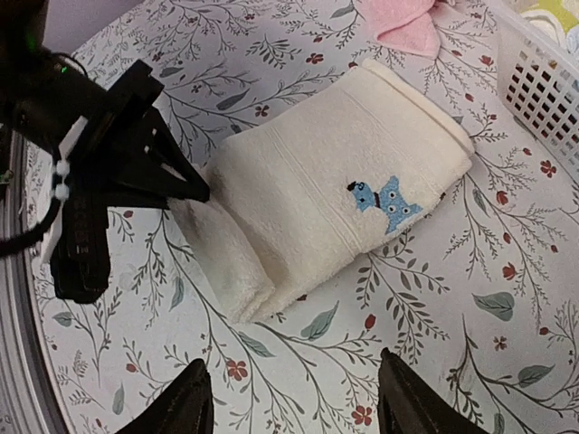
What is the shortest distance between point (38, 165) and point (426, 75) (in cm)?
47.5

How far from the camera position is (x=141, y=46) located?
35.5 cm

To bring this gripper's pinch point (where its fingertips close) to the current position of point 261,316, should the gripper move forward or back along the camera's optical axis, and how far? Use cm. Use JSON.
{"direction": "forward", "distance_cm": 9.9}

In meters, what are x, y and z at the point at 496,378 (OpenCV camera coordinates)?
(0.135, 0.107, 0.152)

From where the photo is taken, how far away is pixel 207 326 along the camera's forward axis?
203mm

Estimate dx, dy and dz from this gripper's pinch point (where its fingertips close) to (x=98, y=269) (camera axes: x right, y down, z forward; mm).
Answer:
(-86, -28, 22)

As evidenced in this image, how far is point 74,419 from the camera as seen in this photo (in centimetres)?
19.0

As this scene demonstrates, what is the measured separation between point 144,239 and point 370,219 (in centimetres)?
18.0

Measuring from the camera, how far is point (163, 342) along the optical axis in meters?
0.204

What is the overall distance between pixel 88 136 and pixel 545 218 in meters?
0.312

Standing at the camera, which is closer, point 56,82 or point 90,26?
point 56,82

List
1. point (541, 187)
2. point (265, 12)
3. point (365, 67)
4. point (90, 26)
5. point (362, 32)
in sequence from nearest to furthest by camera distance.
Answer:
1. point (541, 187)
2. point (365, 67)
3. point (362, 32)
4. point (265, 12)
5. point (90, 26)

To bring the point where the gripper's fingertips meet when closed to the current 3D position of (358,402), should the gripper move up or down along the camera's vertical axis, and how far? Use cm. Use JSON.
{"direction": "down", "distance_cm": 6.6}

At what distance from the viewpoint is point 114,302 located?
0.223 m

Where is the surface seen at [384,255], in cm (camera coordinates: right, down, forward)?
(6.2, 2.7, 19.7)

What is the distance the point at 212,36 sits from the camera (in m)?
0.324

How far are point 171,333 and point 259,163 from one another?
143 millimetres

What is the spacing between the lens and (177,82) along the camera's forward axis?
11.88 inches

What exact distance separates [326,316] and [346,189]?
0.085 metres

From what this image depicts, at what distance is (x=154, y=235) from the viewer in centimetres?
23.7

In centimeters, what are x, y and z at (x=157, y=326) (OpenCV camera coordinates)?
(-10.1, 8.5, 20.9)

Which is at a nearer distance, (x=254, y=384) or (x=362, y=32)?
(x=254, y=384)

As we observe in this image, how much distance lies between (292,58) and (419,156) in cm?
16.6

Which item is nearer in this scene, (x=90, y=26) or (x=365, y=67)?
(x=365, y=67)

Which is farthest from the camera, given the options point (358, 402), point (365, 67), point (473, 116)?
point (365, 67)

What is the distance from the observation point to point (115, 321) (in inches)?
8.53

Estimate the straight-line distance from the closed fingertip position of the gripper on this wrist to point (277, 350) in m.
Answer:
0.102
